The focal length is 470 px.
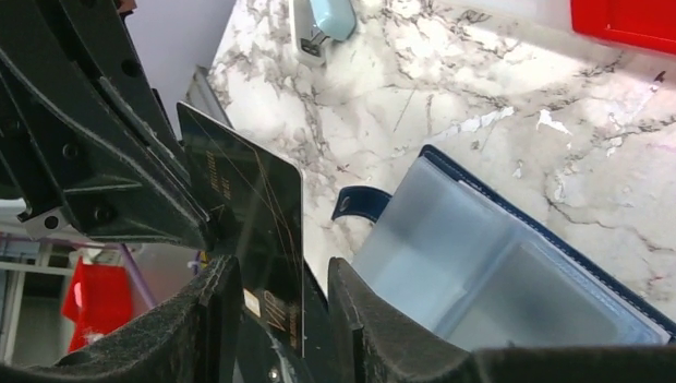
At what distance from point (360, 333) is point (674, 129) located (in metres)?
0.164

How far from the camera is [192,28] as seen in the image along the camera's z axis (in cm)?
64.3

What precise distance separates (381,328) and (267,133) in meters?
0.388

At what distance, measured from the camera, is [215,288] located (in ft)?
0.353

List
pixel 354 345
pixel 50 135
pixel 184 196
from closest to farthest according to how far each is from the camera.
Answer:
pixel 354 345, pixel 184 196, pixel 50 135

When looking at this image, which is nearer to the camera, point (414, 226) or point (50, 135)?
point (50, 135)

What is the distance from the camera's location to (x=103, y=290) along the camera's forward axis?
0.722 m

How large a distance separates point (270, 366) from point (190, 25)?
47.9cm

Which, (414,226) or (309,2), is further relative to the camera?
(309,2)

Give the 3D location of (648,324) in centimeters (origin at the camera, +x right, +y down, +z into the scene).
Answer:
(11.2, 4.8, 17.7)

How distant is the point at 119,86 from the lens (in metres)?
0.178

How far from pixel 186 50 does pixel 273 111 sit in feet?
0.909

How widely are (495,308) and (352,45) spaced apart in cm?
23.1

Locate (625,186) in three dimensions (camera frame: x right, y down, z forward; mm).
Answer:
(112, -2, 194)

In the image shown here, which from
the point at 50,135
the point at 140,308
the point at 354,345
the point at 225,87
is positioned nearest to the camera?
the point at 354,345

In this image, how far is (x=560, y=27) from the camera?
19.6 cm

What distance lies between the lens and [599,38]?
0.599ft

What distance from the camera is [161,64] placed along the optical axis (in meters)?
0.656

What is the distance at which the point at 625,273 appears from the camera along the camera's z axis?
0.617ft

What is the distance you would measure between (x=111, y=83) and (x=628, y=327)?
21.6 centimetres

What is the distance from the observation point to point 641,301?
0.182 meters

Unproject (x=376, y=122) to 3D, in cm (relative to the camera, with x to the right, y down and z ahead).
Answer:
(2.5, -4.6, 32.7)

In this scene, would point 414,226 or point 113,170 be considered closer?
point 113,170
